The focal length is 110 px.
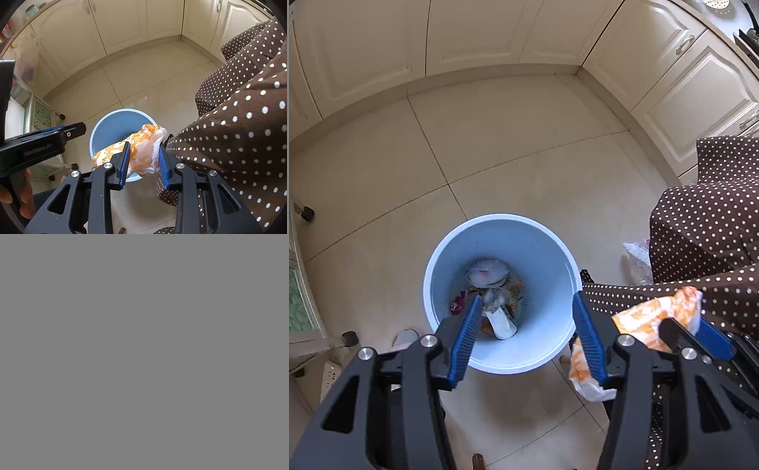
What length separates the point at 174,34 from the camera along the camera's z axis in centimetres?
92.2

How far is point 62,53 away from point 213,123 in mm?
972

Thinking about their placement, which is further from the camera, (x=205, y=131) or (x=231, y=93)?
(x=231, y=93)

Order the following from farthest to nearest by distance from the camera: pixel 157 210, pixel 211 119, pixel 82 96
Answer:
pixel 82 96 > pixel 157 210 > pixel 211 119

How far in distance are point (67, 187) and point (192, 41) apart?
4.353 feet

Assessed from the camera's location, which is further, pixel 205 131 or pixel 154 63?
pixel 154 63

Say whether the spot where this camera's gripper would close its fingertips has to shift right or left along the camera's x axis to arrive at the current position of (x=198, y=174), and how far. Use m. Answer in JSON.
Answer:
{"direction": "right", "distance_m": 0.042}

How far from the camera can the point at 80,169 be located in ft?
1.787

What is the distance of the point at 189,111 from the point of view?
644mm

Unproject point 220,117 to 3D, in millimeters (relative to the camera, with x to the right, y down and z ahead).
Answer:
(59, 1, 69)

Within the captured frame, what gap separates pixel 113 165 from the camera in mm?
76

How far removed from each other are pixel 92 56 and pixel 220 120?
38.96 inches

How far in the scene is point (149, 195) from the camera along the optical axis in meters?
0.465

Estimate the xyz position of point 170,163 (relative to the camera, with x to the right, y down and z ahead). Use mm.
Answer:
(22, 37, 80)

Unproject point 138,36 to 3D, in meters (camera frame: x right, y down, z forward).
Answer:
(-0.040, -0.721, 0.803)

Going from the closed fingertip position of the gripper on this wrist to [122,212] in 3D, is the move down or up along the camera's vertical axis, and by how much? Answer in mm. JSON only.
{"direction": "down", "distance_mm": 475}

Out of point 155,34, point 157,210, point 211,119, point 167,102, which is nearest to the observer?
point 211,119

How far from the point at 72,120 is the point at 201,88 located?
79.9 cm

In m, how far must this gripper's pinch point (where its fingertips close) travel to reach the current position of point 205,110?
0.178

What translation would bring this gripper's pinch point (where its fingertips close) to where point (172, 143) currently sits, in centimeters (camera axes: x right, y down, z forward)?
(4.2, 0.3, 2.5)

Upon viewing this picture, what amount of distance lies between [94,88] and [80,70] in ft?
0.839

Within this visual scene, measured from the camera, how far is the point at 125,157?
0.092m

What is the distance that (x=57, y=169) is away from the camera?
0.419 metres

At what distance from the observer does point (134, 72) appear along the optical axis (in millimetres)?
816

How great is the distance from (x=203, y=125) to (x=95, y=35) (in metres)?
0.917

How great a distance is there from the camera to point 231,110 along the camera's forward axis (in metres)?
0.059

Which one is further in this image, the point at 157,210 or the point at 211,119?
the point at 157,210
